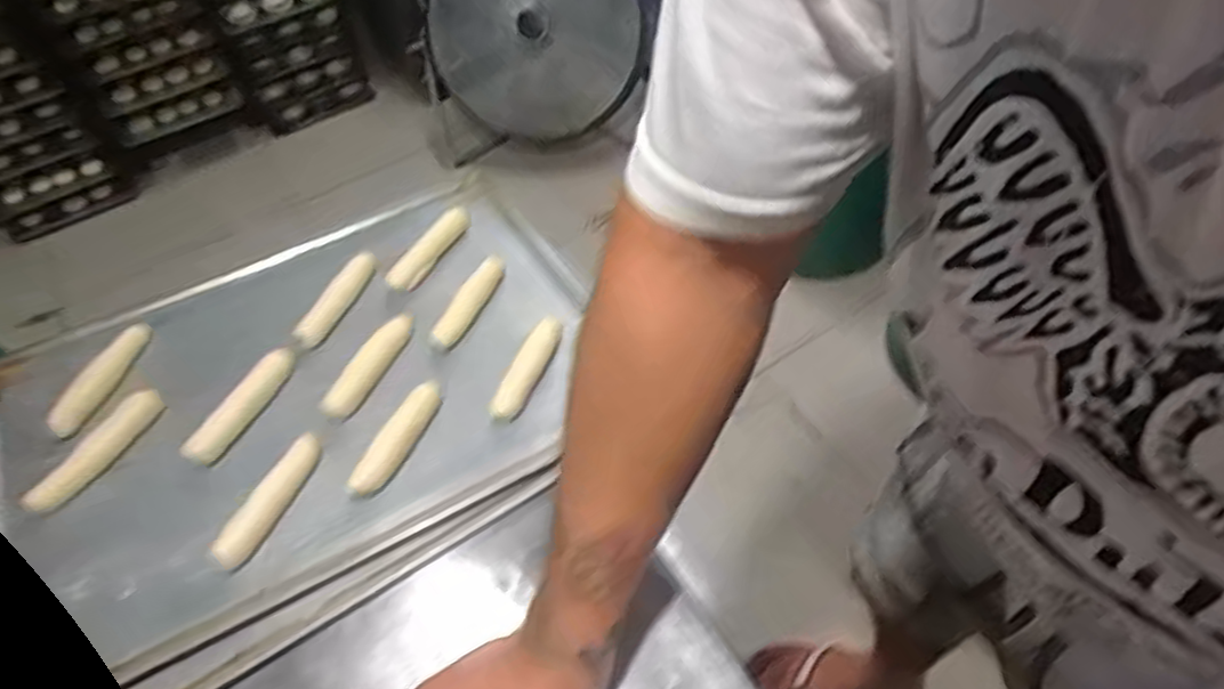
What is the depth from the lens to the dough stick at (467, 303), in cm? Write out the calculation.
Edge pixels: (499, 257), (437, 348)
Physical size across the view ≈ 9.0 cm
Size in pixels = √((499 − 437)² + (348 − 257)²) = 110 px
Focal length ≈ 760 px
Depth = focal length × physical size / size in pixels = 760 × 9.0 / 110 = 62.2 cm
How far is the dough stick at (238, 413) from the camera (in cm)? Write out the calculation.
Edge pixels: (293, 350), (192, 461)
Physical size across the view ≈ 10.9 cm
Size in pixels = √((293 − 192)² + (461 − 350)²) = 150 px
Depth = focal length × physical size / size in pixels = 760 × 10.9 / 150 = 55.2 cm
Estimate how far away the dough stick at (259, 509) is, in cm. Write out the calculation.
Edge pixels: (318, 440), (219, 565)
Physical size across the view ≈ 10.8 cm
Size in pixels = √((318 − 219)² + (565 − 440)²) = 159 px
Depth = focal length × physical size / size in pixels = 760 × 10.8 / 159 = 51.6 cm
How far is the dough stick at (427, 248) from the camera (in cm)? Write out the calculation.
Edge pixels: (464, 208), (392, 289)
Physical size across the view ≈ 9.6 cm
Size in pixels = √((464 − 392)² + (289 − 208)²) = 108 px
Depth = focal length × physical size / size in pixels = 760 × 9.6 / 108 = 67.6 cm
